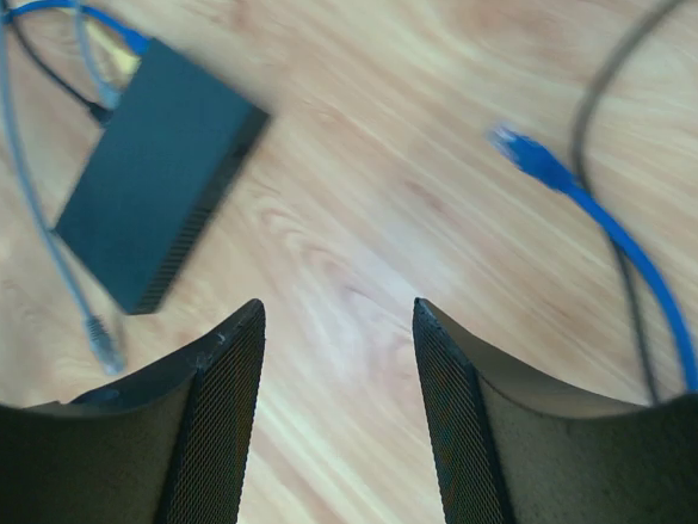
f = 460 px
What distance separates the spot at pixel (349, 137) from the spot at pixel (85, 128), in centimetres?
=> 22.9 cm
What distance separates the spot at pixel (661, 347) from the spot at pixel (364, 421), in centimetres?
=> 14.9 cm
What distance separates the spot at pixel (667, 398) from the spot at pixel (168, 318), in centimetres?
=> 28.6 cm
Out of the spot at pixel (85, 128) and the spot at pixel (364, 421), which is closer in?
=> The spot at pixel (364, 421)
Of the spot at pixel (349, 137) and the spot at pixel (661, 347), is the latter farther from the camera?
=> Nope
